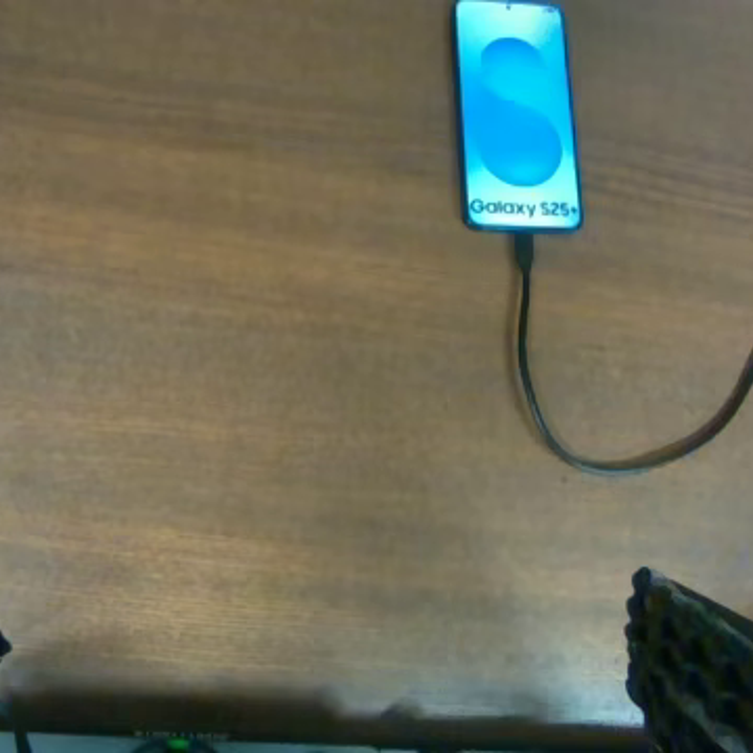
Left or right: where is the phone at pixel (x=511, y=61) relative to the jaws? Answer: right
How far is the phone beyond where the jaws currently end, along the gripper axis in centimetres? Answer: approximately 40.9 cm
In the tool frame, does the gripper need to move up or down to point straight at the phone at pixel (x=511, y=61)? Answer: up
